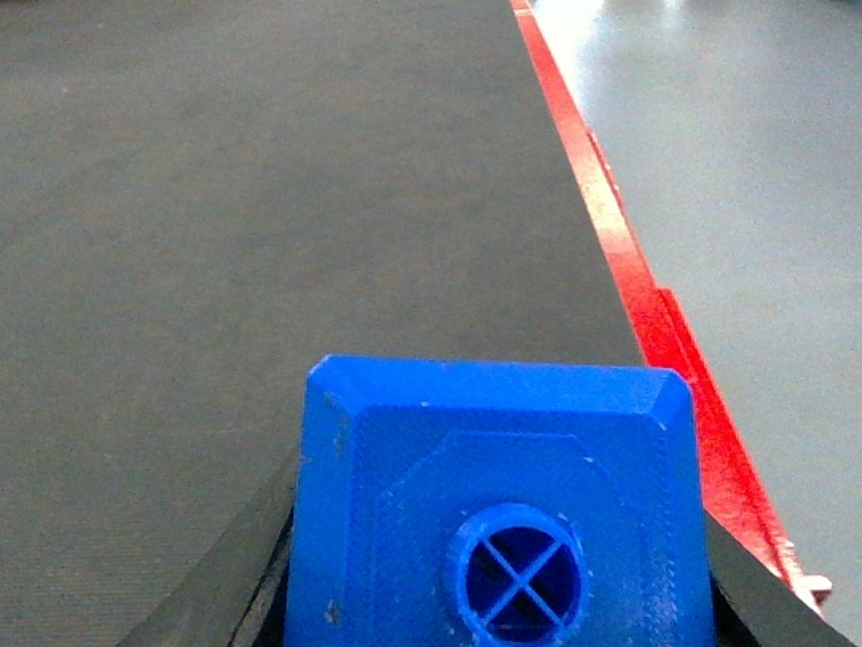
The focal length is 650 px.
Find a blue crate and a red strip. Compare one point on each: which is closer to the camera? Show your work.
Blue crate: pixel (497, 517), depth ≈ 6.4 cm
Red strip: pixel (735, 496), depth ≈ 32.9 cm
Comparison: 6.4 < 32.9
Answer: blue crate
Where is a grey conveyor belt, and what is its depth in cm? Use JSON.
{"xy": [176, 195], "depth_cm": 64.1}
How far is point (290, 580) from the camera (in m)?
0.067
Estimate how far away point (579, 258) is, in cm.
51.6
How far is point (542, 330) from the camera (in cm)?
45.4
